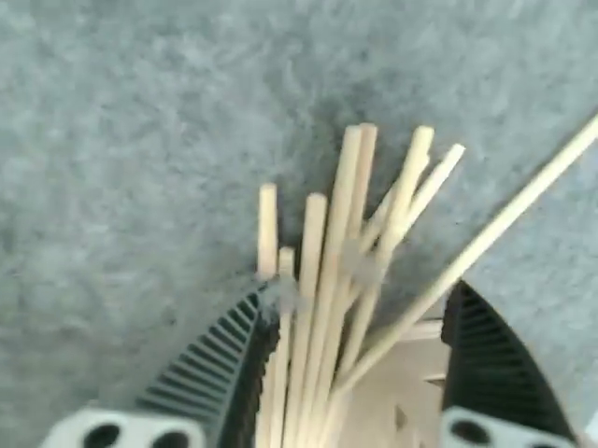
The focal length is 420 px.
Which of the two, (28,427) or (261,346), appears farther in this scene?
(28,427)

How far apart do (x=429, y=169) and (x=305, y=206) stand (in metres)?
0.050

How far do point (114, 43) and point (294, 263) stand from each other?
85mm

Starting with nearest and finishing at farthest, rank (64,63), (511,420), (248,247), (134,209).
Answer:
(511,420)
(64,63)
(134,209)
(248,247)

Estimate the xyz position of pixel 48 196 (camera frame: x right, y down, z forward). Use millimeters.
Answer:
(-65, -8, 110)

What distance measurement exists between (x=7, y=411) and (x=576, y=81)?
0.236 m

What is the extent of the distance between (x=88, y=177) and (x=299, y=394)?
108 mm

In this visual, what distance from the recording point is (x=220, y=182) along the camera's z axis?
127 millimetres

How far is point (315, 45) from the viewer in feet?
0.396

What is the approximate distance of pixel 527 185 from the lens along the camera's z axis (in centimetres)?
18.0

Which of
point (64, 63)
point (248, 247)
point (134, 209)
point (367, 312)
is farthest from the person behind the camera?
point (367, 312)

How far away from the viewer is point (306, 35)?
119 millimetres

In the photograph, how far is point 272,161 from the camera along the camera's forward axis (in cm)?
13.1

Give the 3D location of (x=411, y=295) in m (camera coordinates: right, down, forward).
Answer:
(0.049, 0.030, 0.182)

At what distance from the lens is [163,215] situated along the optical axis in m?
0.124

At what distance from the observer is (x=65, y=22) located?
96 millimetres

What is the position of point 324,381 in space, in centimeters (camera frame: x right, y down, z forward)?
(1.1, 6.1, 16.6)

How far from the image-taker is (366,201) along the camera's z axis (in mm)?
150

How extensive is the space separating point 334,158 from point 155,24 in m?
0.065

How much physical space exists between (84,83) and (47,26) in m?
0.014

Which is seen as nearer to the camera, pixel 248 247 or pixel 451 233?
pixel 248 247

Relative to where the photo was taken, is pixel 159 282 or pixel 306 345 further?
pixel 306 345

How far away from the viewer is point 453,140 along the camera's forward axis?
0.156 m
